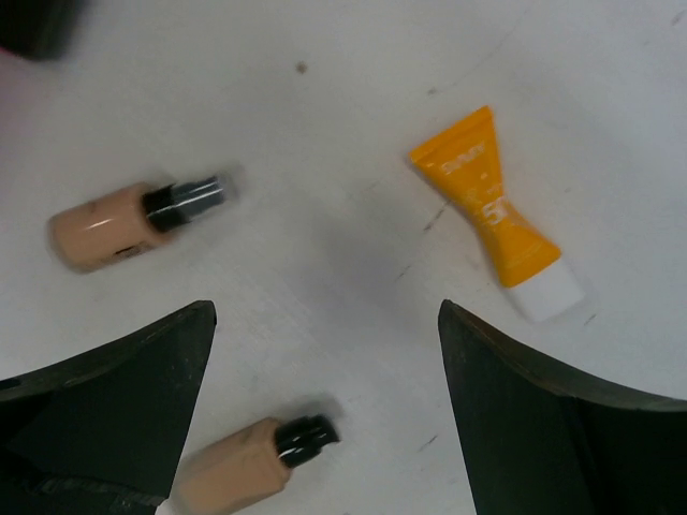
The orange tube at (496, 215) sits 0.205 metres from the camera.
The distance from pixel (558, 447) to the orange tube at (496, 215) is 0.152 metres.
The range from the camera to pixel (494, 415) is 0.097 metres.
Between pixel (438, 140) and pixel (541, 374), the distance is 0.152 metres.
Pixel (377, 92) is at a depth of 0.228 metres.
